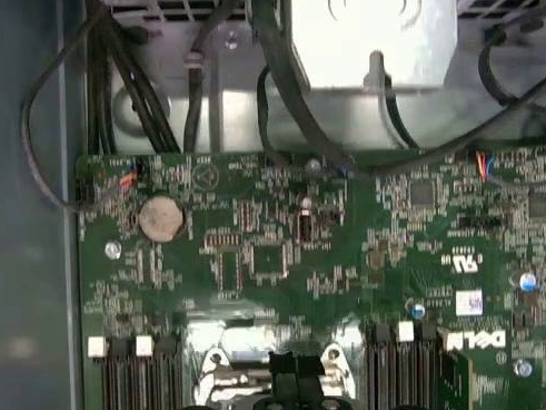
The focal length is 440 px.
the point at (520, 345) depth from viewpoint ... 215 millimeters
3D distance between the point at (248, 143) and the point at (520, 345) ... 167 millimeters
straight-line distance the point at (76, 109) to the point at (333, 172) ... 127 millimeters
lens-to-point at (339, 126) distance ... 221 millimeters
camera-to-point at (248, 143) distance ... 221 millimeters
distance from camera to the point at (333, 172) ... 209 millimeters
viewer distance to the point at (524, 370) ... 213 millimeters
